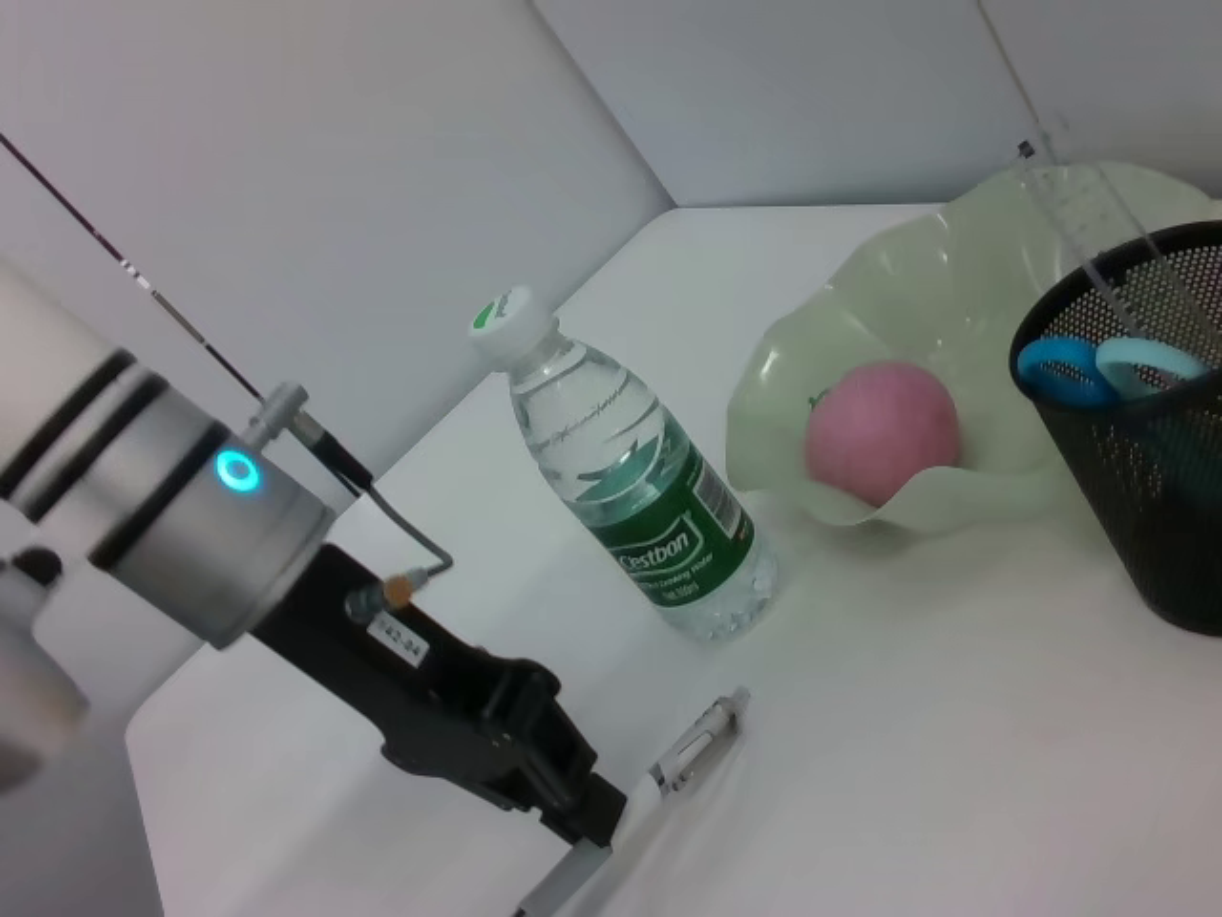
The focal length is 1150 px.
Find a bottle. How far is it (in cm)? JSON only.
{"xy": [636, 478], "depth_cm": 47.0}
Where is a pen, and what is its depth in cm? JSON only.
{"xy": [701, 742], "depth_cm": 45.9}
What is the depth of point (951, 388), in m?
0.547
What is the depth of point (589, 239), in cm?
98.2
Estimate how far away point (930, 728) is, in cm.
41.1
